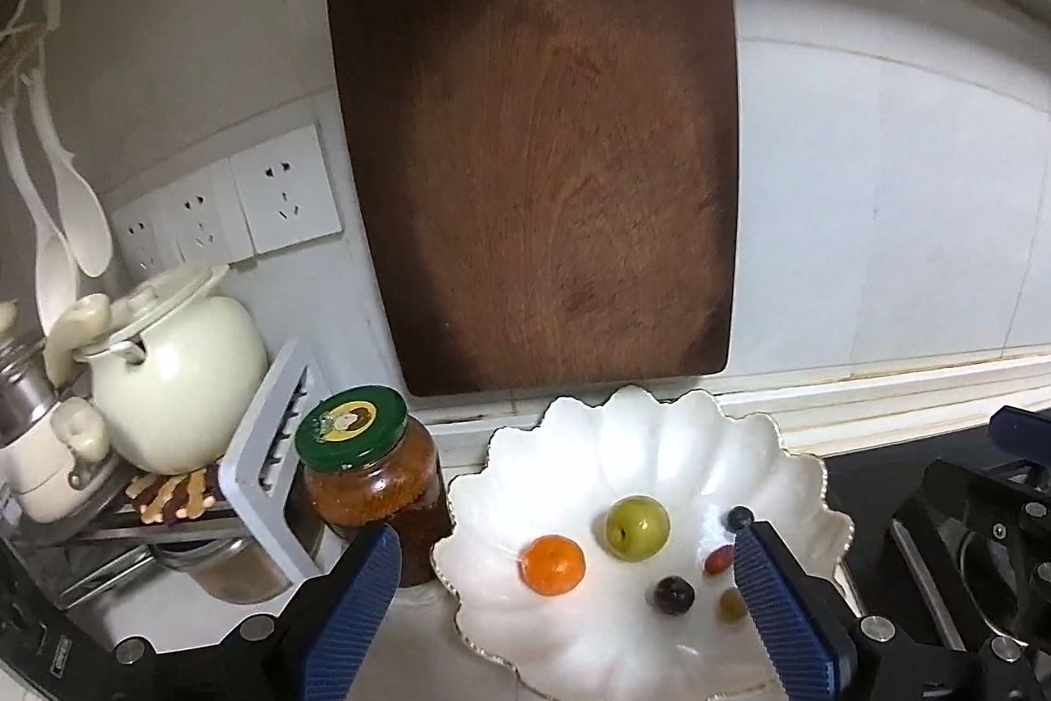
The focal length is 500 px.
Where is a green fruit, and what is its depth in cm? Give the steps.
Pixel: (635, 526)
Endpoints: (601, 528), (669, 528)
Apparent size = 669 − 601 = 68 px
Real size ≈ 4.9 cm
Distance from the camera = focal length × real size ÷ apparent size = 500 × 4.9 ÷ 68 = 36.0 cm
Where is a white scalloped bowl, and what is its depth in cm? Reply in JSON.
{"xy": [784, 492], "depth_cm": 36.2}
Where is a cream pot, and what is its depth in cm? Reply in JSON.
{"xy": [175, 387], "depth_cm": 26.4}
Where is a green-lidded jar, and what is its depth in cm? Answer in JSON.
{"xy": [370, 468], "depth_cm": 30.2}
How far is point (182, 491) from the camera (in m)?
0.286
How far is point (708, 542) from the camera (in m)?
0.370
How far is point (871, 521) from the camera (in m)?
0.361
